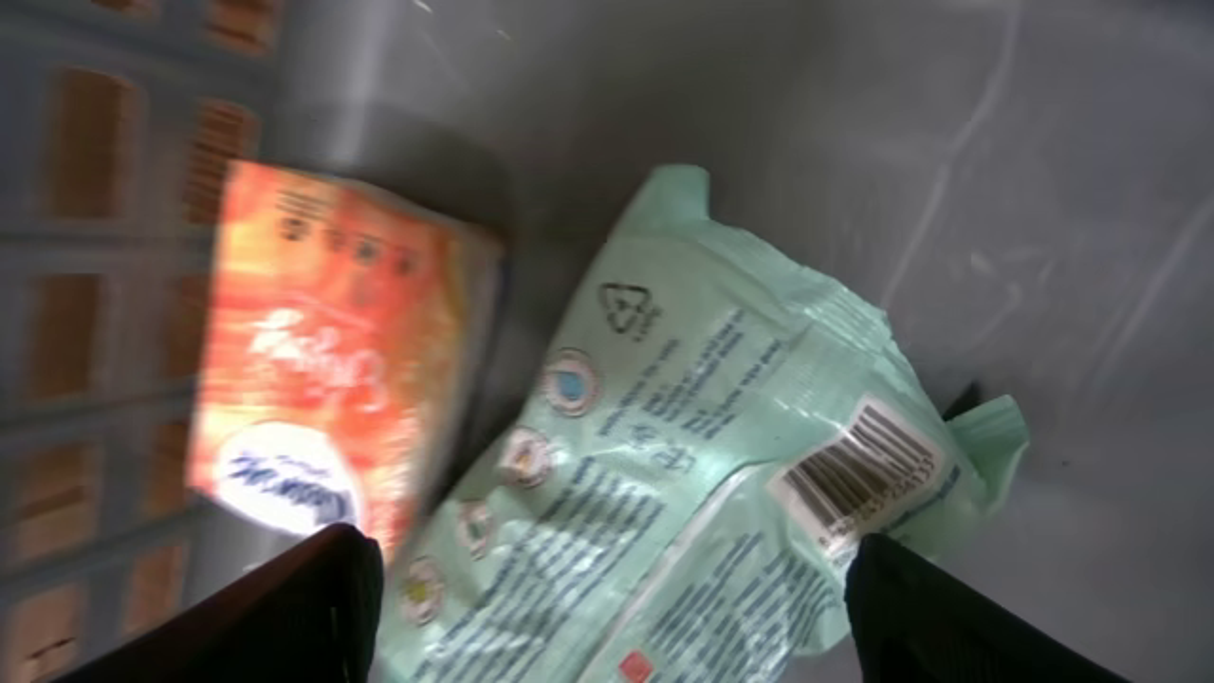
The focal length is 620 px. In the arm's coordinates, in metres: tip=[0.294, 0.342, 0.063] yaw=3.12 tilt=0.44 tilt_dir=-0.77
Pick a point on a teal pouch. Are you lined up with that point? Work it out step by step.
Teal pouch: at (731, 439)
Spot straight below the gripper: (638, 511)
Error right in the image ≈ 0.016 m
Error up in the image ≈ 0.015 m
Image right, in the arm's axes = (cos(yaw), sin(yaw)) = (cos(3.12), sin(3.12)) = (-1.000, 0.022)
Image up, in the arm's axes = (-sin(yaw), cos(yaw)) = (-0.022, -1.000)
Move = error right × image right + error up × image up = 0.016 × (-1.000, 0.022) + 0.015 × (-0.022, -1.000) = (-0.016, -0.015) m
Goal = tip + move = (0.294, 0.342) + (-0.016, -0.015) = (0.278, 0.327) m
Length of the move = √((-0.016)² + (-0.015)²) = 0.022 m
Lined up (within 0.02 m)? 0.022 ≥ 0.02, so no
